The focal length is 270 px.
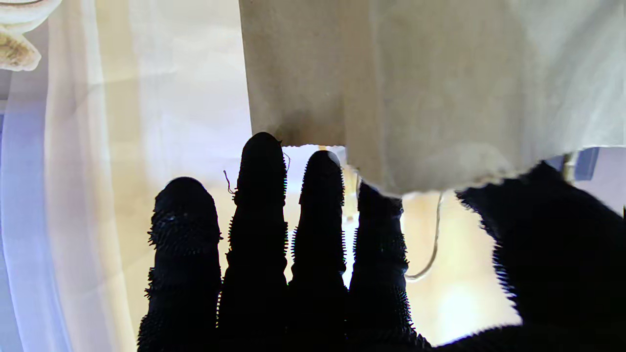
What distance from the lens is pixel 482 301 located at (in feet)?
1.960

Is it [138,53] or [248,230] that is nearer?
[248,230]

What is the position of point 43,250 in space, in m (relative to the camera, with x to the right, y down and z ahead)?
(-0.283, 0.076, 0.281)

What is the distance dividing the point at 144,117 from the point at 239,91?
5.08 inches

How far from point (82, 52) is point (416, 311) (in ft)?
2.256

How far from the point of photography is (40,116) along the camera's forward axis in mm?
299

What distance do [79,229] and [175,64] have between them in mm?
233

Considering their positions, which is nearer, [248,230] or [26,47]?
[248,230]

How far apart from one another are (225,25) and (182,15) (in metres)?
0.057

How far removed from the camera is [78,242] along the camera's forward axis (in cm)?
29.4

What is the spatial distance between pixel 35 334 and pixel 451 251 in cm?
66.2

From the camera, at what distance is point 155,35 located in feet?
1.162

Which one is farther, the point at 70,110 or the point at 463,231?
the point at 463,231

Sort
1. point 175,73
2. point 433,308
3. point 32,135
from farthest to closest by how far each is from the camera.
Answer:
point 433,308 > point 175,73 > point 32,135

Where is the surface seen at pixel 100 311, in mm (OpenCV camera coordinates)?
(-236, 151, 301)

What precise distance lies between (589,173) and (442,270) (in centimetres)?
44.0

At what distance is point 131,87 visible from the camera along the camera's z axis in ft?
1.122

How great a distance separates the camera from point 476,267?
1.940 feet

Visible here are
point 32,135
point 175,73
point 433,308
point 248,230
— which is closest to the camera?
point 248,230

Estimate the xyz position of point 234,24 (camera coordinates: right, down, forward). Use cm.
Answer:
(-10.6, -22.2, 38.4)

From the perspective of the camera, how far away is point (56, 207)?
28.8cm

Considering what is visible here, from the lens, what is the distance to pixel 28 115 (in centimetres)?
29.4

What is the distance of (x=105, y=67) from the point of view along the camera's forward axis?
1.097ft
